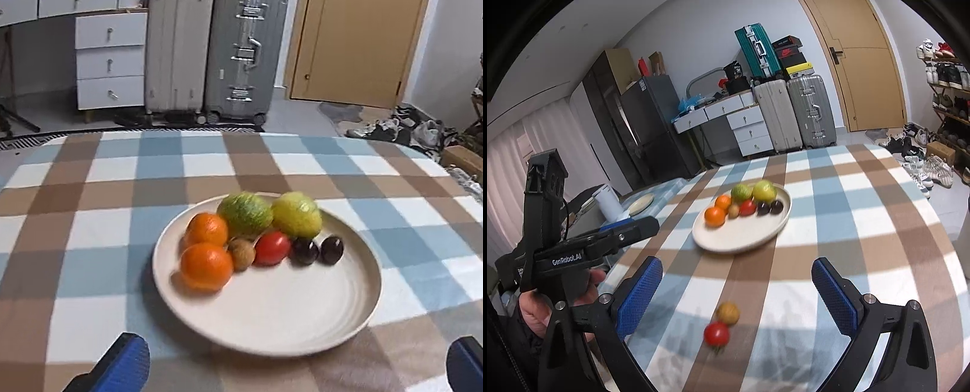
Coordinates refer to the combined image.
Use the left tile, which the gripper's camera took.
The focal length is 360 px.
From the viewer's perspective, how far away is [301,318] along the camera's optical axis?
0.268 m

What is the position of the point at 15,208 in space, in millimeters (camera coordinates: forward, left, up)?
(365, 272, -8)

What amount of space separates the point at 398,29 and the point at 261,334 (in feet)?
8.223

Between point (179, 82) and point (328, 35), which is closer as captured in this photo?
point (179, 82)

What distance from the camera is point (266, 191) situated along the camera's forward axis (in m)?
0.434

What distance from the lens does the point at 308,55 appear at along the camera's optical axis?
7.123 ft

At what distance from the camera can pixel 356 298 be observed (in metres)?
0.283

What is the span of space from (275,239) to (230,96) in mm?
1506

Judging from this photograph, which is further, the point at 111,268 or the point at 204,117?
the point at 204,117

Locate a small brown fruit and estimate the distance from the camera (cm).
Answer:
(242, 251), 30.0 cm

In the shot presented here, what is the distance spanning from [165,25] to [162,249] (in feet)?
4.825

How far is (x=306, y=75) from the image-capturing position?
2250 mm

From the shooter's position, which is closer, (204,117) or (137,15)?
(137,15)

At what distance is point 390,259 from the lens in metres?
0.341

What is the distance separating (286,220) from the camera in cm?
32.7

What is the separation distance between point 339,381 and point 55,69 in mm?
2196

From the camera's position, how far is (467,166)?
1.377 m

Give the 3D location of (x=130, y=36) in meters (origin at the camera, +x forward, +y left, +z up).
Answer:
(1.480, 0.527, 0.731)
